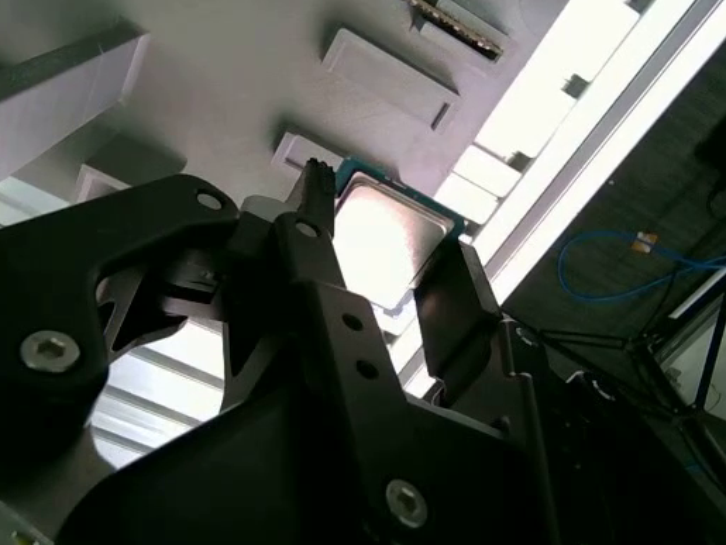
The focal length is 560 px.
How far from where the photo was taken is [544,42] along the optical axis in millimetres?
235

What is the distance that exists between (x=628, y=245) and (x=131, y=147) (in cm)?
124.7

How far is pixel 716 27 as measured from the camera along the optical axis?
23.3 centimetres

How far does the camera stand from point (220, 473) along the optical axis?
66 millimetres

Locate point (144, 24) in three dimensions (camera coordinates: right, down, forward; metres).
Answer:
(-0.089, -0.102, 0.223)

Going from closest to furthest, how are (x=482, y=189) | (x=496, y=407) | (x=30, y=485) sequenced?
(x=30, y=485), (x=496, y=407), (x=482, y=189)

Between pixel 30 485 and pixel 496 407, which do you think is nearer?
pixel 30 485

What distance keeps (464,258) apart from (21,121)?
13.0cm

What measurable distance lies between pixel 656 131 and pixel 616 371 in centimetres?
56.4

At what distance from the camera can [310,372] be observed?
8.6 cm

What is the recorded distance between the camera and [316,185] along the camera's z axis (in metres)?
0.145

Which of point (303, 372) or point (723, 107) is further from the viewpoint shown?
point (723, 107)

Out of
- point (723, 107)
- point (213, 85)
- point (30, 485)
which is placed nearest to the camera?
point (30, 485)

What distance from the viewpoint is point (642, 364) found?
1.232 metres

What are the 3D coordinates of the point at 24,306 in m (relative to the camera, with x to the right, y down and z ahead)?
(-0.044, 0.004, 0.071)

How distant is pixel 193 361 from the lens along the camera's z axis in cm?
32.7

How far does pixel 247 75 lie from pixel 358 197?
11.0cm

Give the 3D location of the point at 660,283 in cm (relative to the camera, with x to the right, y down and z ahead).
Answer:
(70.0, 2.6, 133.1)

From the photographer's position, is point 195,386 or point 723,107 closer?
point 195,386

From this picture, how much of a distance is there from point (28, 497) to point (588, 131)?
25.7cm

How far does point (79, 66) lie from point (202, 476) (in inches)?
6.35

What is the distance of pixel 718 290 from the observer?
1.063 m

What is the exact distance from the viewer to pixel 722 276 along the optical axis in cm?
103.5
